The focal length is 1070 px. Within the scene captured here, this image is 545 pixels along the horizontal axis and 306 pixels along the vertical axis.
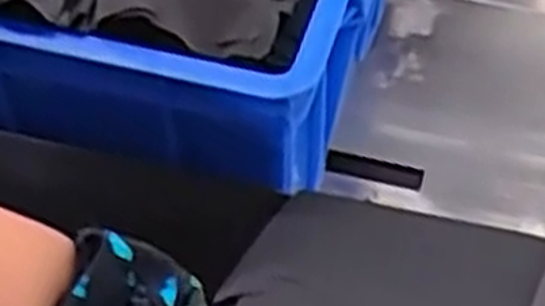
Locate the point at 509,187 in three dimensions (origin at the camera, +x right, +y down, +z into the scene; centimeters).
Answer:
(18.4, 2.7, 82.0)

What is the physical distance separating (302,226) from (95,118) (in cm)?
15.1

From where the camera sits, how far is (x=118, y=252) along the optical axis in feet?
1.218

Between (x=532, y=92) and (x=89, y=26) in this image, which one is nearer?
(x=89, y=26)

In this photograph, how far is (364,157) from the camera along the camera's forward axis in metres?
0.846

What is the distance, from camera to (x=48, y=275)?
0.368 meters

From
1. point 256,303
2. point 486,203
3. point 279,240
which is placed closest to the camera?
point 256,303

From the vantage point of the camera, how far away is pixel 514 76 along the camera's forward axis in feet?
2.978

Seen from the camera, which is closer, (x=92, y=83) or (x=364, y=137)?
(x=92, y=83)

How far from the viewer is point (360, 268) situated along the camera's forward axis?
58.4 centimetres

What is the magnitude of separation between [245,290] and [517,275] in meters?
0.152

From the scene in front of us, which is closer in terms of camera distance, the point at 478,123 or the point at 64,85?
the point at 64,85

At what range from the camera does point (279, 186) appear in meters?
0.686

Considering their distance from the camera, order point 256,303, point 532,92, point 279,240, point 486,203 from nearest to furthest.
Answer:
point 256,303, point 279,240, point 486,203, point 532,92

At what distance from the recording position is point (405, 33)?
3.022ft

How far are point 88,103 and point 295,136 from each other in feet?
0.422

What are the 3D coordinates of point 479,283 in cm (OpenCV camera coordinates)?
(11.3, 7.1, 57.6)

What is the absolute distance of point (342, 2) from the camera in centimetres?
67.1

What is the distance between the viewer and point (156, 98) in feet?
2.136

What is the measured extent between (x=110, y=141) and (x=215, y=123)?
0.247 ft

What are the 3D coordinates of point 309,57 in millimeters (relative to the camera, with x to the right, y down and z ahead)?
(22, -57, 642)

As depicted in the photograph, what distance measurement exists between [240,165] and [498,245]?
0.556 ft

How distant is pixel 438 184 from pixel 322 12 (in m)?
0.220
